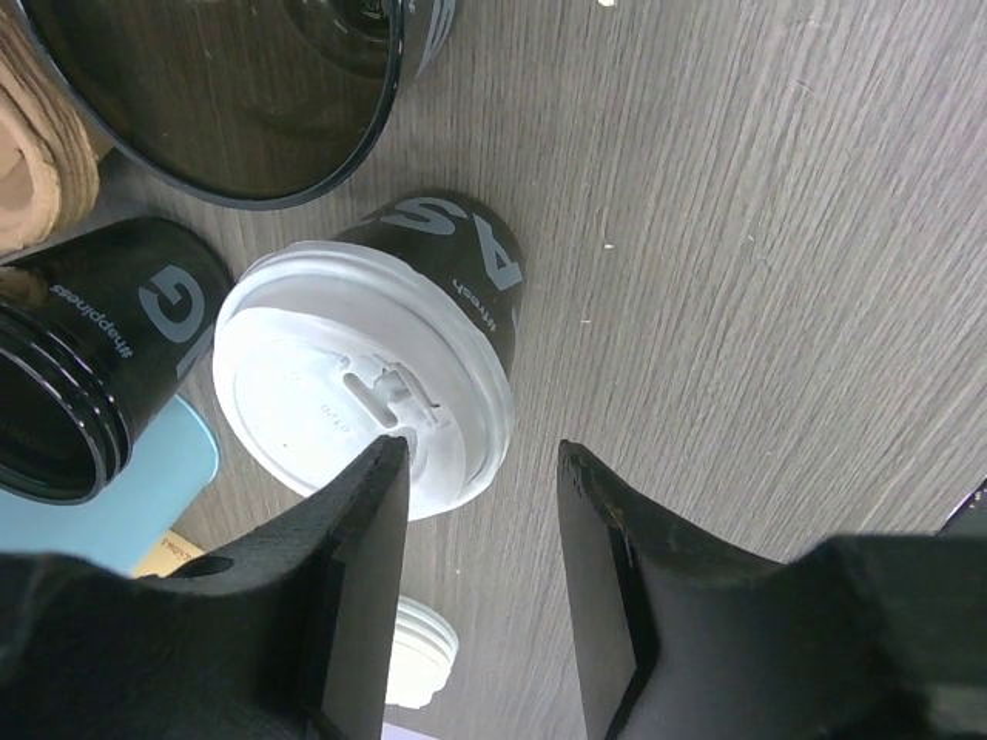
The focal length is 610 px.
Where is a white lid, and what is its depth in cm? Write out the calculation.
Position in the image: (344, 350)
Edges: (217, 344), (512, 411)
Size in the image = √((512 - 217)² + (411 - 344)²) = 303 px
Real size ≈ 8.1 cm
Depth = focal length · real size / size in the image = 610 · 8.1 / 303 = 16.3 cm
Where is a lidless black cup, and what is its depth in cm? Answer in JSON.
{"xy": [320, 84], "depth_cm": 19.6}
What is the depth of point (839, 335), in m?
0.226
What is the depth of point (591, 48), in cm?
18.9
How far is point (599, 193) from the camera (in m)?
0.216
